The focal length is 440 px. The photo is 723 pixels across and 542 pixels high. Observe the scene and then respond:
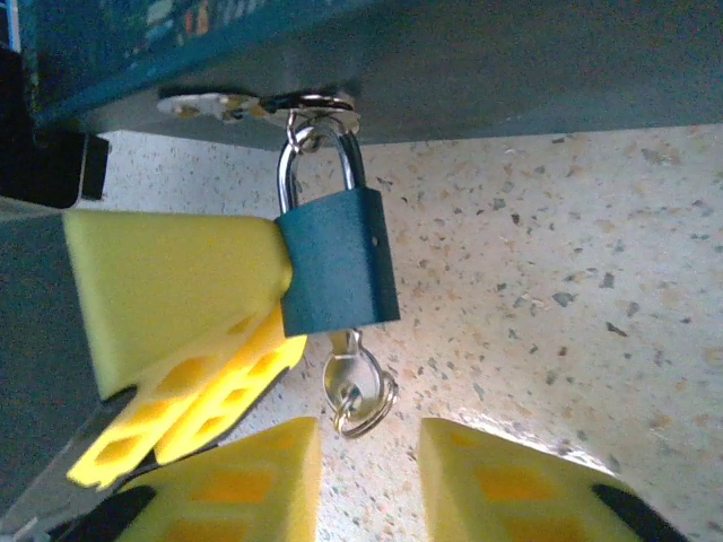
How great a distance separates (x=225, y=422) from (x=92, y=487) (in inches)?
1.30

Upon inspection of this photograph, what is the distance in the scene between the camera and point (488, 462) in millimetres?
72

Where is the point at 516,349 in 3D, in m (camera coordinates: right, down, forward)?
(0.037, 0.018, 0.106)

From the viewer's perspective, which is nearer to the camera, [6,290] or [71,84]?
[6,290]

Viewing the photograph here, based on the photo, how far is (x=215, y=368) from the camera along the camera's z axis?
0.086 metres

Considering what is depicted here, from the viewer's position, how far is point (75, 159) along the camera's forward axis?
14.1cm

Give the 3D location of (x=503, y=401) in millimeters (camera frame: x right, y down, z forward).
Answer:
(35, 31, 109)

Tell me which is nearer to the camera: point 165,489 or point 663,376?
point 165,489

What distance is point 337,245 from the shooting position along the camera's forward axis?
76 millimetres

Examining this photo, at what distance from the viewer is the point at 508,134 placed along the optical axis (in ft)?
0.331

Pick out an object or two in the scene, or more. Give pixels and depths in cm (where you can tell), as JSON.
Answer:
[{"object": "key", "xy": [353, 390]}, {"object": "padlock", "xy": [337, 262], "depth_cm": 7.6}, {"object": "silvery shackle", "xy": [320, 153]}]

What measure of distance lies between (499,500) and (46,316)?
71 millimetres

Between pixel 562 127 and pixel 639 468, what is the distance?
71 mm

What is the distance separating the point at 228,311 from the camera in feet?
0.248

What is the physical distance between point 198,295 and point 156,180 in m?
0.201

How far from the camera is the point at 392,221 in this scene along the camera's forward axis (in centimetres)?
12.9

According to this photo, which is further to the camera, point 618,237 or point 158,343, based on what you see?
point 618,237

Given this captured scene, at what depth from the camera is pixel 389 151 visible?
0.129 m
